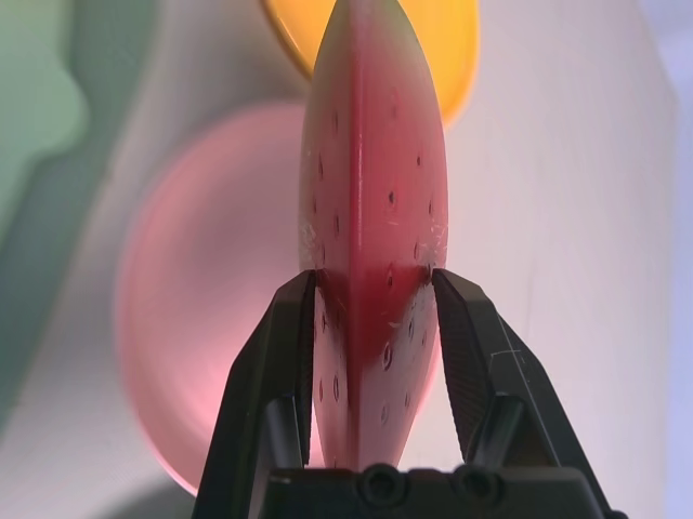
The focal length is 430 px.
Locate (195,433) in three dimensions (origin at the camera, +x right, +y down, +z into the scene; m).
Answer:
(-0.061, 0.074, 0.179)

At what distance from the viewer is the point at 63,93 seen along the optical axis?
0.503 ft

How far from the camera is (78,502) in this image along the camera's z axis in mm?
152

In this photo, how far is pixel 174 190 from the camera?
0.178 m

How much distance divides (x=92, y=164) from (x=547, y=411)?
16.6 centimetres

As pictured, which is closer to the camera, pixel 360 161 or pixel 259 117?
pixel 360 161

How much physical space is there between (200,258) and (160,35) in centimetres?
9.6

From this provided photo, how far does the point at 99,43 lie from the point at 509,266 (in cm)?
31.0

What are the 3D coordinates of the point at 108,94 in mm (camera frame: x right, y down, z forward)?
(-90, -64, 163)

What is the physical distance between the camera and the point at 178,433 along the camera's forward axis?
17.4 cm

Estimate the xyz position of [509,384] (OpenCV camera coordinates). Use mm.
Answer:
(31, 23, 78)

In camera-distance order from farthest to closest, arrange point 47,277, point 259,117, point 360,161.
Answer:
1. point 259,117
2. point 47,277
3. point 360,161

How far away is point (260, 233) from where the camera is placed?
20.0 cm

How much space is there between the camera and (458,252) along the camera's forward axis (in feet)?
1.000

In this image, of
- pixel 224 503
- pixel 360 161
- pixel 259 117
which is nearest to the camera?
pixel 224 503

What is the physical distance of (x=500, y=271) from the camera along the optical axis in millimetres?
340

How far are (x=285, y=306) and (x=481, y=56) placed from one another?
0.310 m

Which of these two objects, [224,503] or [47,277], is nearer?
[224,503]

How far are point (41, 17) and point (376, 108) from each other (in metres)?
0.137

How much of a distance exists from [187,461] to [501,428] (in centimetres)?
14.5

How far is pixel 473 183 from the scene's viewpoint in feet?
1.046

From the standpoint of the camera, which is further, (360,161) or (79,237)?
(79,237)

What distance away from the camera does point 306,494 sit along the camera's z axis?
0.060m
